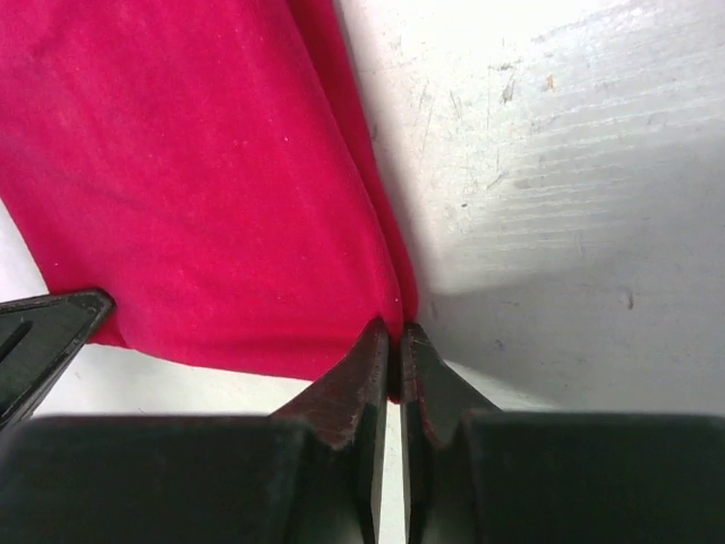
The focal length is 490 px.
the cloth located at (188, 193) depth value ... 17 cm.
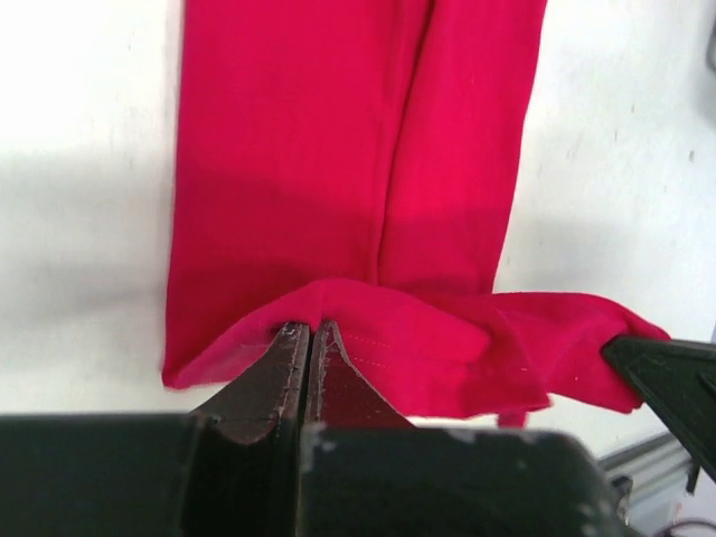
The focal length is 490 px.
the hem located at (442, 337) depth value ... 21 cm.
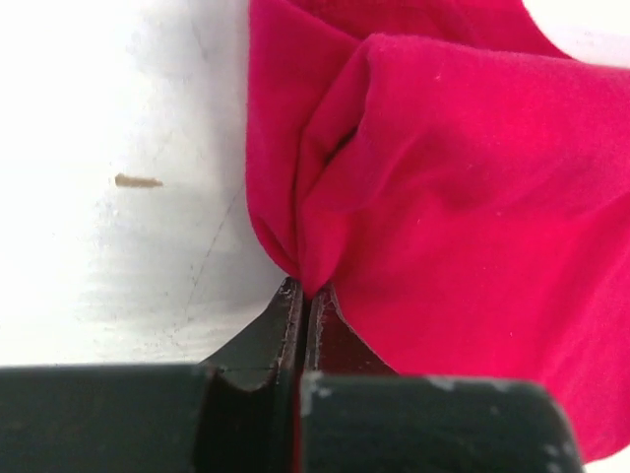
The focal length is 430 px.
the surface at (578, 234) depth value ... 17 cm.
